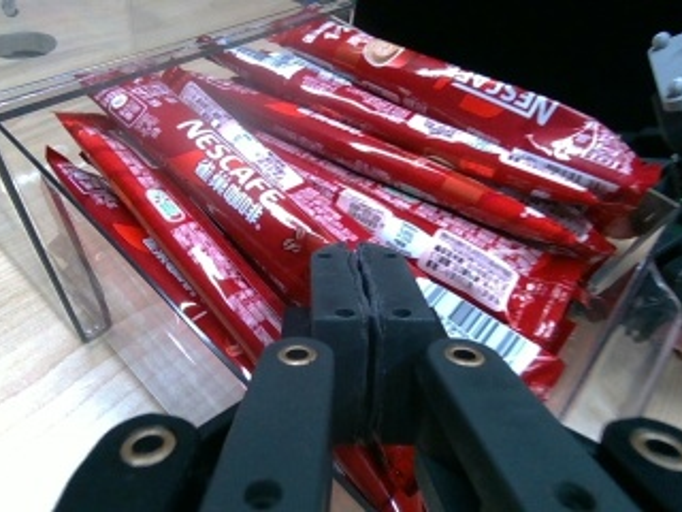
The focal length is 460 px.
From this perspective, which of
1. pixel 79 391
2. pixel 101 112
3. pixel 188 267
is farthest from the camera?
pixel 79 391

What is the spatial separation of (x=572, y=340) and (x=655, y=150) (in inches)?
6.23

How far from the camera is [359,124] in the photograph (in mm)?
150

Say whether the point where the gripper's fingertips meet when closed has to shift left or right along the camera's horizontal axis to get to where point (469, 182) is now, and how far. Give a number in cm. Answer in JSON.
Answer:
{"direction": "right", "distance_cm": 3.5}

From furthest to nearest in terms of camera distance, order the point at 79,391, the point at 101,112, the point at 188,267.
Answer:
the point at 79,391 > the point at 101,112 > the point at 188,267

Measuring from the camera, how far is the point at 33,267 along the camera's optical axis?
20.2cm

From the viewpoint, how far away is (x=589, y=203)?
0.428 ft

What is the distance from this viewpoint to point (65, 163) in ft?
0.421

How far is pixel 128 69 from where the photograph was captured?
0.141 meters

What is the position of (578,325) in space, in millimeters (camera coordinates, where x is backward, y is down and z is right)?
(-136, 20, 67)

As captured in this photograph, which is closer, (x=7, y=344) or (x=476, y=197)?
(x=476, y=197)

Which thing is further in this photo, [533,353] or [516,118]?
[516,118]

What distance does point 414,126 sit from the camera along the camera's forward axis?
0.146 meters

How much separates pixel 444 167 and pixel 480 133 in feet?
0.101

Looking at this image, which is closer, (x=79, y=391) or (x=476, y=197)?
(x=476, y=197)

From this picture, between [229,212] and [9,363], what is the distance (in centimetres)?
13.1

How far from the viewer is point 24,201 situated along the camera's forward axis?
128mm

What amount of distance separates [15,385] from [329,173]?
14.9cm

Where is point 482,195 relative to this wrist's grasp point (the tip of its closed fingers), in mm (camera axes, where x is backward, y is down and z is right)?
(-16, -24, 37)

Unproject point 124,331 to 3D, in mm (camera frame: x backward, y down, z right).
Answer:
(-157, 27, -76)

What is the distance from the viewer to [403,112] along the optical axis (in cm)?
15.1

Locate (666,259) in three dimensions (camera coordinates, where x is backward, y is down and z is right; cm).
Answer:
(-19.2, 0.1, 12.9)

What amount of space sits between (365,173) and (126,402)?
12.8cm

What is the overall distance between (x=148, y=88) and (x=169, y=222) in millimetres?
52

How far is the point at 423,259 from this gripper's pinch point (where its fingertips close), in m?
0.026

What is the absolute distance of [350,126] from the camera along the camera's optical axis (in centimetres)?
14.7

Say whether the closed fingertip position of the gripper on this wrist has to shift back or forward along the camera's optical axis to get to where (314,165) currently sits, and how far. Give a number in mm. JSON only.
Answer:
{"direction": "forward", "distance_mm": 30}
